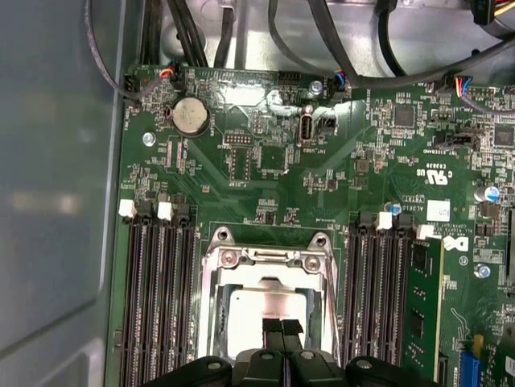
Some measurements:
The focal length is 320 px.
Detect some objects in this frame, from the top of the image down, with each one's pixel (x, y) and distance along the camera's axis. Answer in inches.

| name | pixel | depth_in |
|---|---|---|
| black cable | [322, 16] | 5.0 |
| black cable | [88, 20] | 5.7 |
| black cable | [182, 32] | 7.7 |
| black cable | [195, 41] | 7.7 |
| black cable | [278, 42] | 7.8 |
| black cable | [385, 48] | 7.4 |
| black cable | [220, 58] | 7.8 |
| black cable | [463, 98] | 6.5 |
| green motherboard | [410, 190] | 7.1 |

